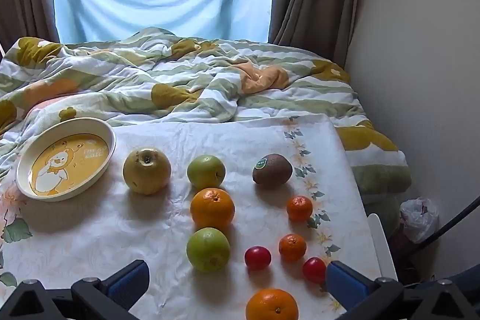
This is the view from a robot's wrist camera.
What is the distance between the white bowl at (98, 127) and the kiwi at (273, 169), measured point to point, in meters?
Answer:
Between the white bowl at (98, 127) and the kiwi at (273, 169), the distance is 0.321 m.
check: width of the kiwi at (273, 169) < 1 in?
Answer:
no
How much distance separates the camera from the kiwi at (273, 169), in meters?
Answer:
The distance between the lens and the kiwi at (273, 169) is 0.396 m.
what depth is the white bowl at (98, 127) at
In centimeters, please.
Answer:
Looking through the camera, the white bowl at (98, 127) is about 44.9 cm away.
